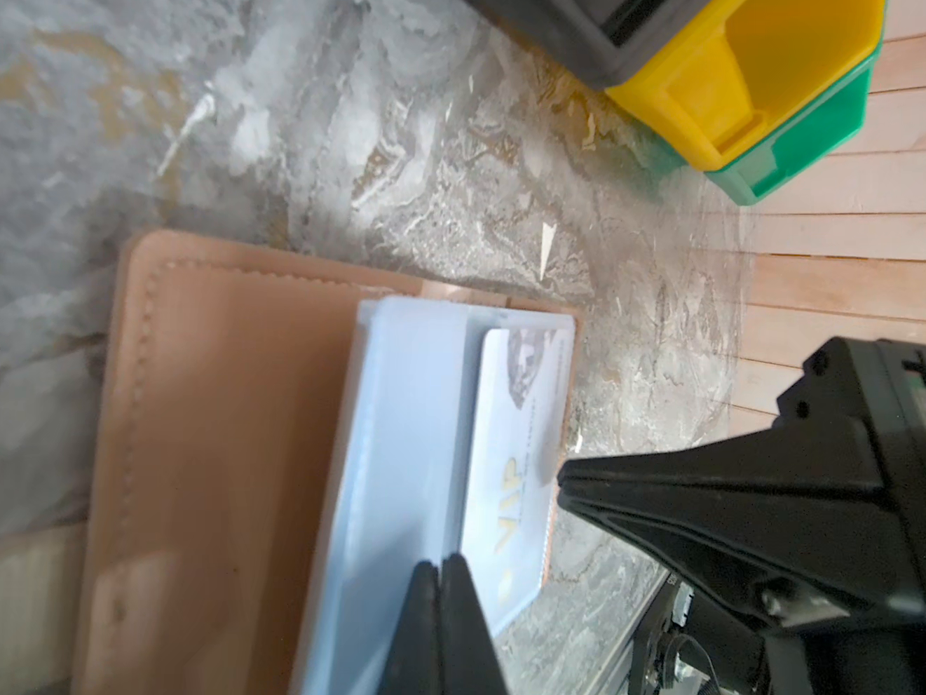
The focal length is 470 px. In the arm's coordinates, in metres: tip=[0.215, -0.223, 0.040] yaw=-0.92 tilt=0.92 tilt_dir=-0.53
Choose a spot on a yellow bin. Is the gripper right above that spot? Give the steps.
Yellow bin: at (791, 26)
Going straight down, the gripper lands at: (352, 527)
Error right in the picture ≈ 0.177 m
Error up in the picture ≈ 0.140 m
Picture right, in the arm's axes = (cos(yaw), sin(yaw)) = (cos(-0.92), sin(-0.92)) = (0.606, -0.796)
Picture up, in the arm's axes = (-sin(yaw), cos(yaw)) = (0.796, 0.606)
Move = error right × picture right + error up × picture up = 0.177 × (0.606, -0.796) + 0.140 × (0.796, 0.606) = (0.219, -0.056) m
Target = tip + move = (0.215, -0.223) + (0.219, -0.056) = (0.434, -0.279) m
Distance to move = √(0.219² + (-0.056)²) = 0.226 m
Lined up (within 0.02 m)? 0.226 ≥ 0.02, so no
